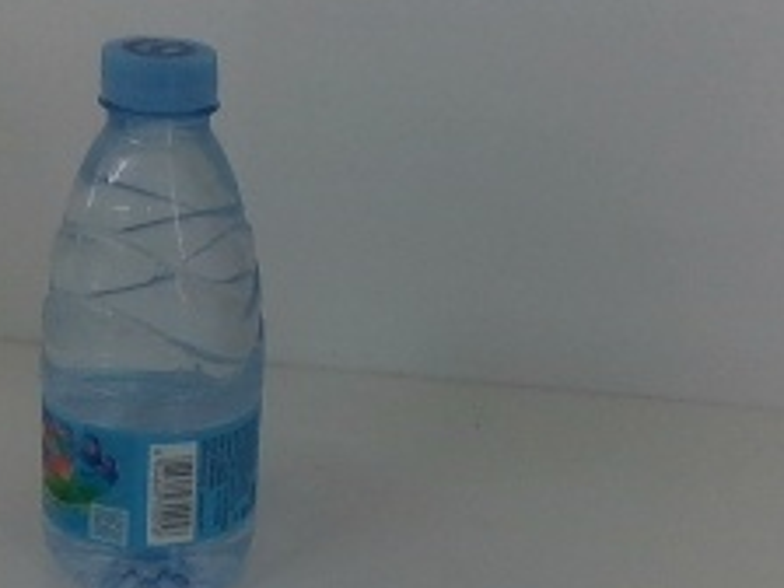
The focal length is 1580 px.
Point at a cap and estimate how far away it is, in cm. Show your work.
Position in the image: (155, 71)
Edge pixels: (103, 75), (215, 75)
Apparent size = 215 - 103 = 112 px
Actual size ≈ 3.0 cm
Distance from the camera = focal length * actual size / apparent size = 1580 * 3.0 / 112 = 42.3 cm
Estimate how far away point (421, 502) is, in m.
0.559
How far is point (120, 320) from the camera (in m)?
0.443
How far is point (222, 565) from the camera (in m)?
0.487
